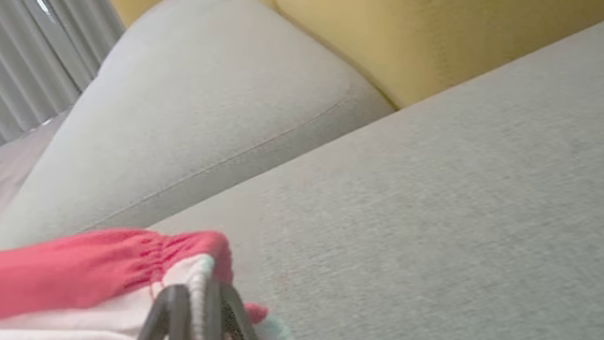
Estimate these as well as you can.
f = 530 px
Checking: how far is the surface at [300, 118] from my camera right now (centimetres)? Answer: Its depth is about 59.8 cm.
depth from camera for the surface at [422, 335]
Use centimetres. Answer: I'd say 19.9 cm.
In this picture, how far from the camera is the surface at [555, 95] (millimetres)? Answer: Roughly 332 mm from the viewpoint.
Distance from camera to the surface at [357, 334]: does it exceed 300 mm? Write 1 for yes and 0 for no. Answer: 0
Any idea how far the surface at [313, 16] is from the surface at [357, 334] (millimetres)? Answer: About 769 mm, straight-line.
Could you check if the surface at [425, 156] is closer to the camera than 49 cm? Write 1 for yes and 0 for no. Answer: 1
